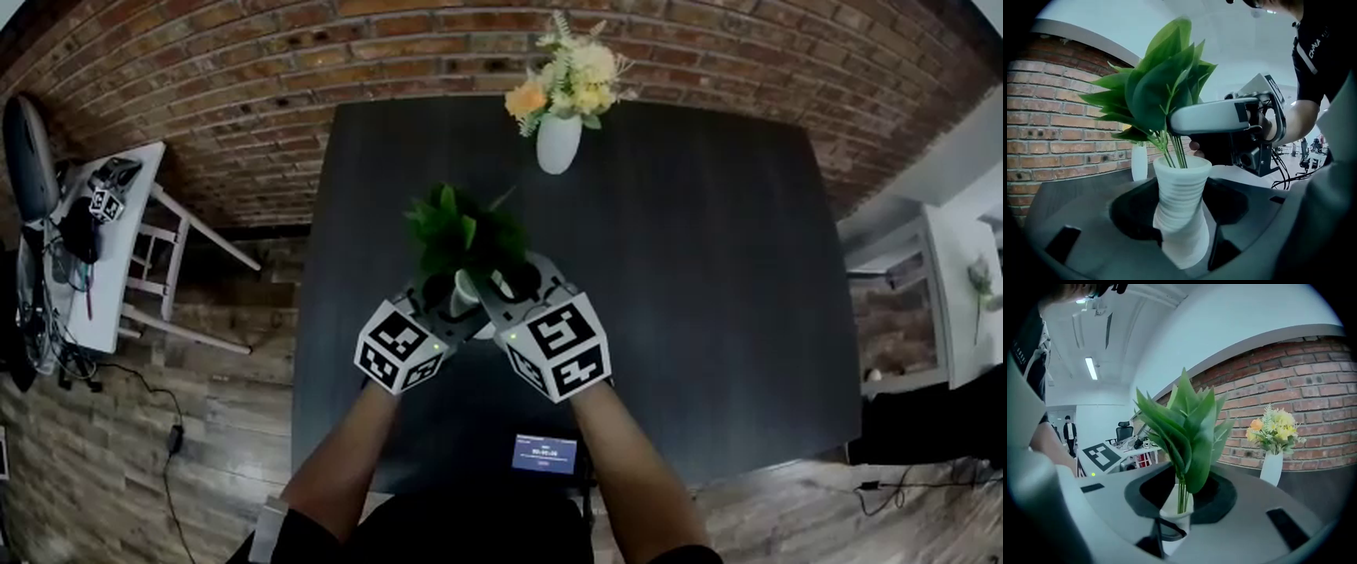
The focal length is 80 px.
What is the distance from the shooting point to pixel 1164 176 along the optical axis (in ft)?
0.211

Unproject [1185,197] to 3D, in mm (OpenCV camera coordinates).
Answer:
(4, 53, 66)

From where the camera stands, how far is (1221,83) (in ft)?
4.743

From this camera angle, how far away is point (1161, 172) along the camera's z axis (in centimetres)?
6.5

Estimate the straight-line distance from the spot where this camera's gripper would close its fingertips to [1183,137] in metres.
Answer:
0.993

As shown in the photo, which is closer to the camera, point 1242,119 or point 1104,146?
point 1242,119

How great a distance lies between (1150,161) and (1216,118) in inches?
26.47

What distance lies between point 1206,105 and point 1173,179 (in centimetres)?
6.7

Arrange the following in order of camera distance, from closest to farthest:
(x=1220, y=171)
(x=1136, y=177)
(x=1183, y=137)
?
(x=1136, y=177) → (x=1220, y=171) → (x=1183, y=137)

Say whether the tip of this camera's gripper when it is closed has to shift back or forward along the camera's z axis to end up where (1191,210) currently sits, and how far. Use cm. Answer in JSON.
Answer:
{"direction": "back", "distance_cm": 3.9}

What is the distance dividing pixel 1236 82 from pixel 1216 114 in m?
1.999

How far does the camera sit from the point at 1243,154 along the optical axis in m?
0.105

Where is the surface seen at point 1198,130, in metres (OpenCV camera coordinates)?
(0.015, -0.007, 0.070)

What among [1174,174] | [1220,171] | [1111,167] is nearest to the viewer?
[1174,174]

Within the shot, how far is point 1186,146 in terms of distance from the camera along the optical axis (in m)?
1.179

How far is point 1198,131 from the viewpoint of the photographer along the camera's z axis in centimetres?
7.0

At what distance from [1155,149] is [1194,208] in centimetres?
65.7

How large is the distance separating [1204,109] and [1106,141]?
51.8 centimetres

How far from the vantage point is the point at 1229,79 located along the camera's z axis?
53.42 inches

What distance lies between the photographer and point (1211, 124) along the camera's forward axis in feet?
0.223

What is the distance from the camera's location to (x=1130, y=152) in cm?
49.0

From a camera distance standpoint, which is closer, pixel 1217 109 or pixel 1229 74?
pixel 1217 109

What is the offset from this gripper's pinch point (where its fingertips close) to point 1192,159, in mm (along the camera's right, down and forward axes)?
(5, -29, -13)

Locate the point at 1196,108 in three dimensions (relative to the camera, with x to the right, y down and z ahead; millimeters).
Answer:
(13, -25, 67)

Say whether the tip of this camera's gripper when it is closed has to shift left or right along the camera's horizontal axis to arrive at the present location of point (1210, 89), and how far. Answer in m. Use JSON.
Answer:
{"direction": "right", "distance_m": 0.606}

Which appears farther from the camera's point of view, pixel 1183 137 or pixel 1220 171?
pixel 1183 137
